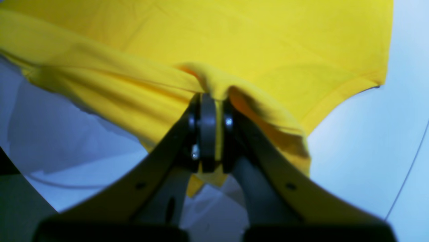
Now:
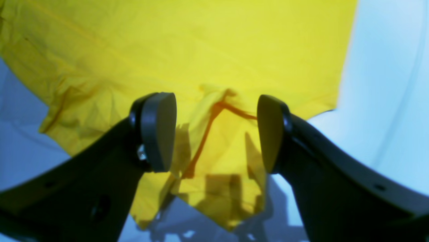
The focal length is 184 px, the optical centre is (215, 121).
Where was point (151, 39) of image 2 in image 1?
[194, 11]
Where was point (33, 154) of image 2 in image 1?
[73, 127]
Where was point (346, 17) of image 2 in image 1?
out of view
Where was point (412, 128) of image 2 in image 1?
out of view
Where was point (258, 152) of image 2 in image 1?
hidden
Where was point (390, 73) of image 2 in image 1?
out of view
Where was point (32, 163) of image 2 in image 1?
[73, 135]
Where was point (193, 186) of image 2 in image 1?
hidden
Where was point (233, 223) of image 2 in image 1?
hidden
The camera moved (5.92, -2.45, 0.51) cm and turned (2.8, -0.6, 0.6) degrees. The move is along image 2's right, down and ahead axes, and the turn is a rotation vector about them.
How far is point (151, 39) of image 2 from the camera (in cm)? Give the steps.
Match in image 1: (194, 11)
Lens distortion: small
Without the rotation = (194, 11) rotated by (-2.8, 0.6, -0.6) degrees = (195, 23)
Parallax in x = 195 - 151 = 44 px
Pixels from centre = 195 - 215 = -20 px
Depth = (focal length × move right - pixels from centre × move ahead) / parallax = (184 × 5.92 - (-20) × 0.51) / 44 = (1089.28 - (-10.2)) / 44 = 1099.48 / 44 = 25.0 cm
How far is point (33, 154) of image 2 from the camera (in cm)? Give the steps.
Match in image 1: (73, 127)
Lens distortion: small
Without the rotation = (73, 127) rotated by (-2.8, 0.6, -0.6) degrees = (76, 137)
Parallax in x = 76 - 33 = 43 px
Pixels from centre = 76 - 215 = -139 px
Depth = (focal length × move right - pixels from centre × move ahead) / parallax = (184 × 5.92 - (-139) × 0.51) / 43 = (1089.28 - (-70.89)) / 43 = 1160.17 / 43 = 27.0 cm
